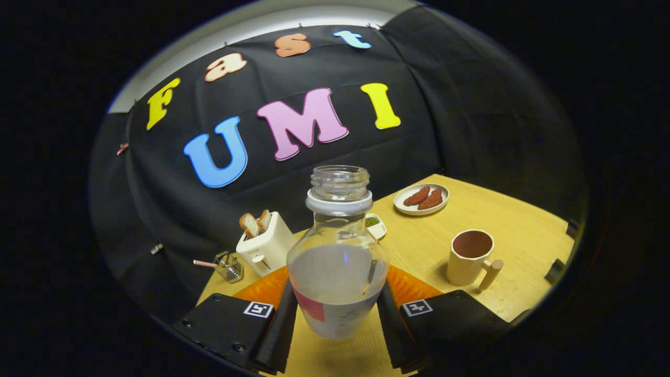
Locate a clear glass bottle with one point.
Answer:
[337,262]

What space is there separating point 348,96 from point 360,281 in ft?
2.85

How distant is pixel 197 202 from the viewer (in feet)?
1.96

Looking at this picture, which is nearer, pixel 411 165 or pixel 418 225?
pixel 418 225

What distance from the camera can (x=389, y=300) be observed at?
0.08 meters

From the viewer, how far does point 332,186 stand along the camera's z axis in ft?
0.27

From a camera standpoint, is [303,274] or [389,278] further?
[389,278]

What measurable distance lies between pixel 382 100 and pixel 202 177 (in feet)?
3.25

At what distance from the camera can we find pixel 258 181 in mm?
674

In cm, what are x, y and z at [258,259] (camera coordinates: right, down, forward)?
(-18.8, 17.3, 34.4)

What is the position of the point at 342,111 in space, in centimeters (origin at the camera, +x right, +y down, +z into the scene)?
(1.6, -44.9, 71.0)

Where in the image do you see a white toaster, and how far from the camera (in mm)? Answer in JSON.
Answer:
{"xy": [264, 243], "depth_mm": 353}

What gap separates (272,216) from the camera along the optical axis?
1.476 ft

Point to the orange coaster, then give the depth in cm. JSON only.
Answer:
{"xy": [413, 288], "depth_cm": 8.8}

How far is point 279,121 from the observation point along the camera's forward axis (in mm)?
645

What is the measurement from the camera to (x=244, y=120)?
0.60 meters

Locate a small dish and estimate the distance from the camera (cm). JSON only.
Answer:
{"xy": [378, 228], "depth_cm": 48.2}

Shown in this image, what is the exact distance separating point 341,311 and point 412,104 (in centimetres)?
110.5

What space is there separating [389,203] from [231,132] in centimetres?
75.9

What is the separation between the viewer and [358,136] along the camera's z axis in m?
0.75

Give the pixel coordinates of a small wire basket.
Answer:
(229, 266)

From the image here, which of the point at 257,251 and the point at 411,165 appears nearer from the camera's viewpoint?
the point at 257,251

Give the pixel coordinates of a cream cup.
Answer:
(468, 256)
